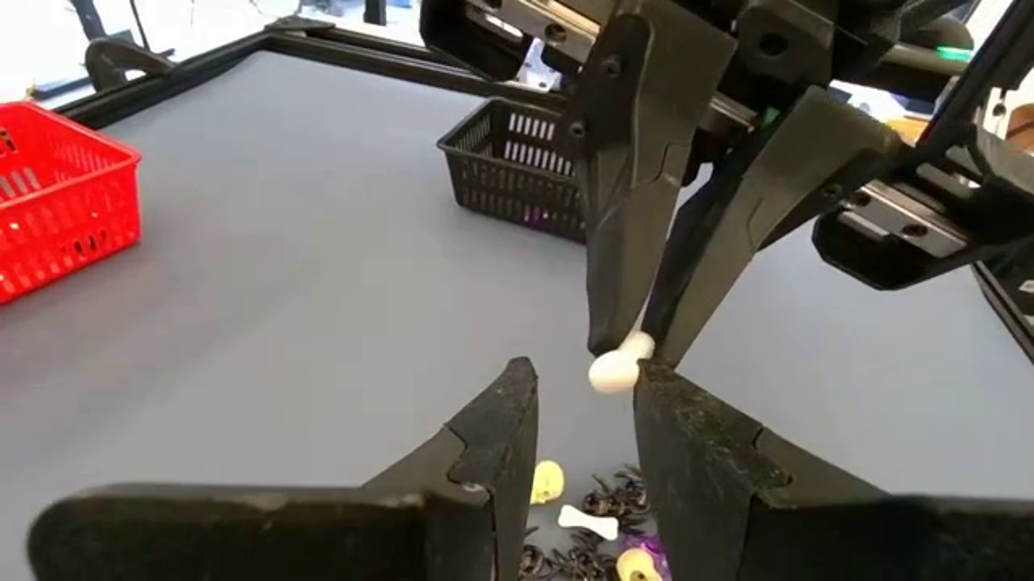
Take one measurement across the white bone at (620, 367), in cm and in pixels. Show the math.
True span ≈ 1.7 cm
Edges: (593, 388), (653, 343)
Span in pixels = √((653 − 593)² + (388 − 343)²) = 75 px
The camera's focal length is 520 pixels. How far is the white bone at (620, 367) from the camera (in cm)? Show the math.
Depth = focal length × true span / span in pixels = 520 × 1.7 / 75 = 11.8 cm
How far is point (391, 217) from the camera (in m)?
0.38
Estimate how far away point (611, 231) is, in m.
0.12
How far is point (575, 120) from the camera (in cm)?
15.3
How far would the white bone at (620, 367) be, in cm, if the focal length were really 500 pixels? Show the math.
Depth = focal length × true span / span in pixels = 500 × 1.7 / 75 = 11.3 cm
